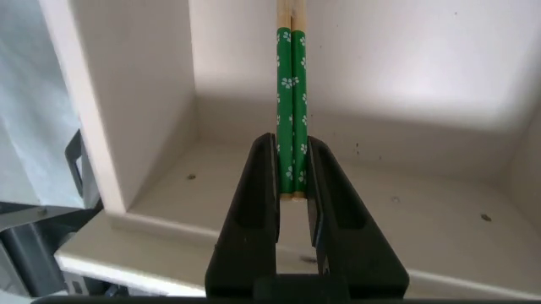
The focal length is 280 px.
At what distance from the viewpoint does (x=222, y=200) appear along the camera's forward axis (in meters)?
0.232

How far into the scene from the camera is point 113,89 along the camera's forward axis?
0.628 ft

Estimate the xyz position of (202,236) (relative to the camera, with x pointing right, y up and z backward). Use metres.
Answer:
(-0.050, -0.062, -0.203)

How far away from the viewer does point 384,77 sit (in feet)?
0.895

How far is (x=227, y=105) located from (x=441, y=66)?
219 millimetres

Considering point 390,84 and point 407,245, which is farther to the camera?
point 390,84

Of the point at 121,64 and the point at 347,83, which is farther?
the point at 347,83

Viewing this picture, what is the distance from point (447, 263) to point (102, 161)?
0.255m

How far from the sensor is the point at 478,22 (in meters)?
0.235

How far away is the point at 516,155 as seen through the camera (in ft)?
0.825

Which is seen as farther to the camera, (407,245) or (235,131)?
(235,131)

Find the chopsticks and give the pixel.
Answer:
(287, 93)

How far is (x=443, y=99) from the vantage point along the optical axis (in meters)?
0.271

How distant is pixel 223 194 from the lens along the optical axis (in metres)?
0.239

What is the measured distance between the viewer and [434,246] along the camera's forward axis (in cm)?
19.9

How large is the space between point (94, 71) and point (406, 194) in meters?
0.266

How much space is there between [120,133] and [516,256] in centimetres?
30.2

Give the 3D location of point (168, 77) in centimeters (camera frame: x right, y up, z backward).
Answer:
(-9.3, 7.0, -25.2)
